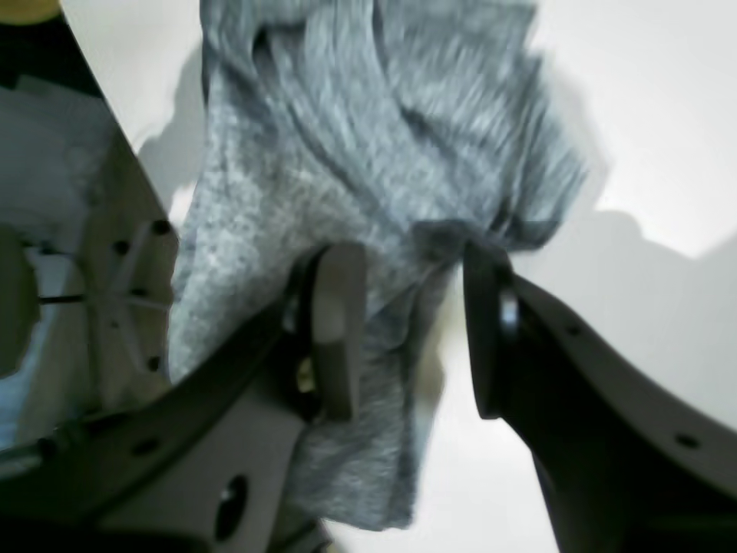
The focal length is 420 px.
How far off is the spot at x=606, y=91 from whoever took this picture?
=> 5.0 inches.
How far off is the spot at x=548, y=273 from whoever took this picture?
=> 5.2 inches.
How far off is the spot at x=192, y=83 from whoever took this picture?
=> 9.7 inches.
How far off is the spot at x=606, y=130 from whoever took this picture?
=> 5.0 inches.
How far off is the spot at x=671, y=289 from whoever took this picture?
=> 4.7 inches.
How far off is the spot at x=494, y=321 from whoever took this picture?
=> 3.3 inches.
